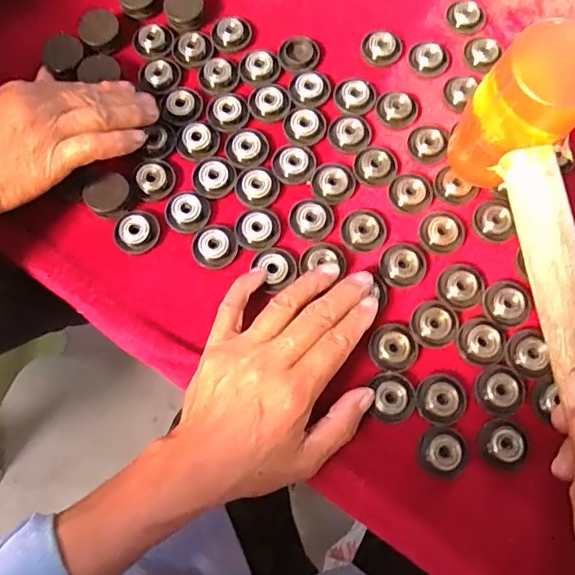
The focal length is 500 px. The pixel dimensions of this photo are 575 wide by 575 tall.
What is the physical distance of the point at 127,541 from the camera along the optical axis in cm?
29.5

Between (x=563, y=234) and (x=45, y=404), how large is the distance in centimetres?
104.5

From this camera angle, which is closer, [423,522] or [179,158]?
[423,522]

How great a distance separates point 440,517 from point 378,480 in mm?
46

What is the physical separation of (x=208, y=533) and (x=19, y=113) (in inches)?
15.29

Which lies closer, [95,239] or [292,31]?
[95,239]

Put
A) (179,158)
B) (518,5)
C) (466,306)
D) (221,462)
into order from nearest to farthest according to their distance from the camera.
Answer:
(221,462), (466,306), (179,158), (518,5)

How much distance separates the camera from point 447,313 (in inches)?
13.51

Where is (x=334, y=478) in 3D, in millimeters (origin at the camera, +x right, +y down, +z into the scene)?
(30, 121, 318)

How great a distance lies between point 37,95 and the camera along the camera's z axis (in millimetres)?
332

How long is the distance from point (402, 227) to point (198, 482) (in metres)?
0.226

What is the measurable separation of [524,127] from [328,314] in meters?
0.155

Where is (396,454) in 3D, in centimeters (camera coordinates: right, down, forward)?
(7.2, 10.9, 32.8)

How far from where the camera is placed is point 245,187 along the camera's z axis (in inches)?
14.82

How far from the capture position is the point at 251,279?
341 millimetres

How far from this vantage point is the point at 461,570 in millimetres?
312

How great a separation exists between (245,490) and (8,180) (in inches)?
9.67

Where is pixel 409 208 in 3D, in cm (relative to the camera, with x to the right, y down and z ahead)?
(9.2, -5.9, 37.7)

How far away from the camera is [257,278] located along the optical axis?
1.125 feet

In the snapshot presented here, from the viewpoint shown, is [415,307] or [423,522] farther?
[415,307]

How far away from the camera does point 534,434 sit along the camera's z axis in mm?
331

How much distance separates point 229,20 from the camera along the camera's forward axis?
41.3cm

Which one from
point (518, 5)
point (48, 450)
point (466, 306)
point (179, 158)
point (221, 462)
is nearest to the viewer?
point (221, 462)
